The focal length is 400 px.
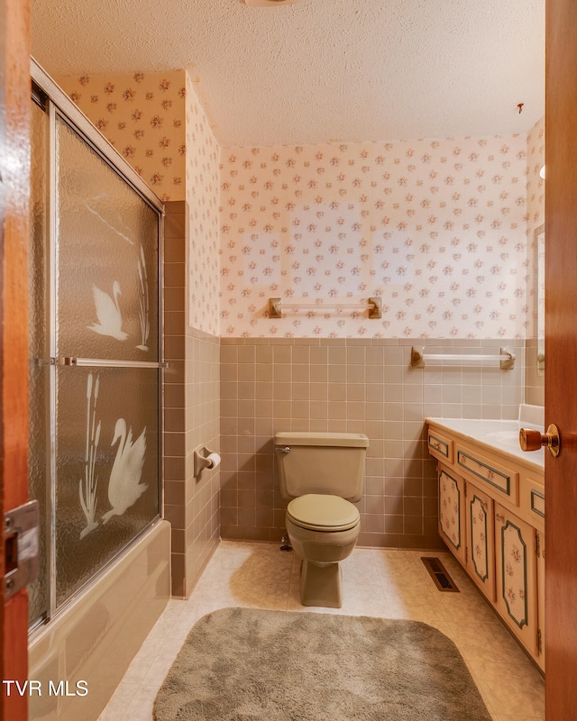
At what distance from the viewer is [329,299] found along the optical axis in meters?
2.49

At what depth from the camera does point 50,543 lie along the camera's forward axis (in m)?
1.09

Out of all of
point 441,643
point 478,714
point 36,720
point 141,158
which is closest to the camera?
point 36,720

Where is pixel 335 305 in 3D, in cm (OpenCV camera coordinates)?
(29, -33, 246)

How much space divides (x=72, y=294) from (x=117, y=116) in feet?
4.04

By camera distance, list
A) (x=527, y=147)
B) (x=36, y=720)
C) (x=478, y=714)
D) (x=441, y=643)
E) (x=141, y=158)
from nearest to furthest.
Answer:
(x=36, y=720) < (x=478, y=714) < (x=441, y=643) < (x=141, y=158) < (x=527, y=147)

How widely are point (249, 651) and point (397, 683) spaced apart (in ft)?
1.77

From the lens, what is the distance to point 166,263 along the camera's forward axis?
1.91 metres

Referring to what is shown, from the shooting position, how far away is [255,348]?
99.0 inches

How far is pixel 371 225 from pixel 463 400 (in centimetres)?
119

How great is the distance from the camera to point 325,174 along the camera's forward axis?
2496mm

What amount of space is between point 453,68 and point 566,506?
2.00 metres

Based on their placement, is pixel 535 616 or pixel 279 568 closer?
pixel 535 616

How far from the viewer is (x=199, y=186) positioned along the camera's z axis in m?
2.13

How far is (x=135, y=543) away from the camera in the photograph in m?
1.59

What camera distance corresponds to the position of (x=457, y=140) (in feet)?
7.97

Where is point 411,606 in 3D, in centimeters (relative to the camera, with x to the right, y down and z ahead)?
(56, 112, 184)

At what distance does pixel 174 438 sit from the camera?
190 cm

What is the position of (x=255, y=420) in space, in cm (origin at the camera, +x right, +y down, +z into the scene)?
(-20, 37, 251)

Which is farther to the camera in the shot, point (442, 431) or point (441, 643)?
point (442, 431)

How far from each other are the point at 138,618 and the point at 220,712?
0.47 m

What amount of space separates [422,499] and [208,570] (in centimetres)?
129

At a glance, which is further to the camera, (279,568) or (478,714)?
(279,568)
